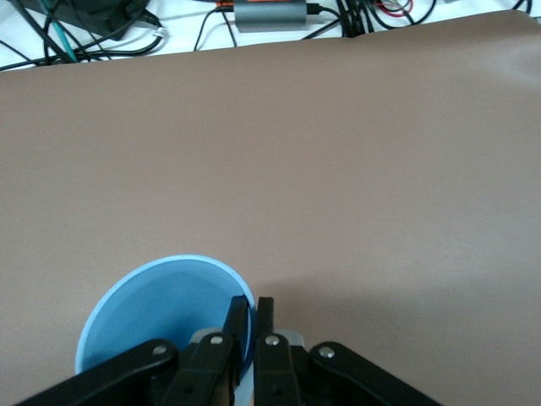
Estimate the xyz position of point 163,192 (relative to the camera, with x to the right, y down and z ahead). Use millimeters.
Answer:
(-118, -15, 352)

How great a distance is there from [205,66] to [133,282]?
31.7 centimetres

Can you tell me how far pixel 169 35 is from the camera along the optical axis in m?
0.431

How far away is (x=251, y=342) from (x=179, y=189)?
0.795ft

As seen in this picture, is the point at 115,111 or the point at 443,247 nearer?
the point at 443,247

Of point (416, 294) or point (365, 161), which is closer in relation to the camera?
point (416, 294)

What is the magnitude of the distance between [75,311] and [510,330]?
0.420m

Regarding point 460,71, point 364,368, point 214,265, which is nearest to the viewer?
point 364,368

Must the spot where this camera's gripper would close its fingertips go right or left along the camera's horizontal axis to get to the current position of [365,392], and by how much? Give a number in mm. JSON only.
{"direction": "right", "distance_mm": 36}

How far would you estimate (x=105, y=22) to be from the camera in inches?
16.25

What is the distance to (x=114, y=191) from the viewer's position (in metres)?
0.351

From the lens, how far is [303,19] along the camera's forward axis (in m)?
0.430

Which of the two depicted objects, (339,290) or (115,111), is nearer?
(339,290)

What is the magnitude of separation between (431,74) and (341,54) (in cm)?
11.5

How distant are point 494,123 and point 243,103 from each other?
0.301 meters

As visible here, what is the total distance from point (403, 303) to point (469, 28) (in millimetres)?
375

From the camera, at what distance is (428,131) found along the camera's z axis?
381 mm

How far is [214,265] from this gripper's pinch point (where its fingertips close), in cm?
3.8

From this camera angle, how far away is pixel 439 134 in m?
0.380

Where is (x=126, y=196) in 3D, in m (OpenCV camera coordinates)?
(-0.157, -0.011, 0.349)

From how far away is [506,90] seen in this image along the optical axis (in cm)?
40.2

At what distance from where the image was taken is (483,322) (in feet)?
1.037

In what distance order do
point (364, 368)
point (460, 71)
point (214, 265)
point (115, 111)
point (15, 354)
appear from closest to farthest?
point (364, 368) → point (214, 265) → point (15, 354) → point (115, 111) → point (460, 71)

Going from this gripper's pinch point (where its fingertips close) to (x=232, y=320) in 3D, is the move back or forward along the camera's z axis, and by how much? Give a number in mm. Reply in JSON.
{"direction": "back", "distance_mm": 25}

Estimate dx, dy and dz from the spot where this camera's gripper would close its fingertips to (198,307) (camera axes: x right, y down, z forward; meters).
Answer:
(-0.033, -0.003, 0.027)

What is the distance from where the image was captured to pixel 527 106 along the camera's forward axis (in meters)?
0.396

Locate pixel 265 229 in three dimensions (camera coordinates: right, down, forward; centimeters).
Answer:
(-0.8, 2.4, 34.1)
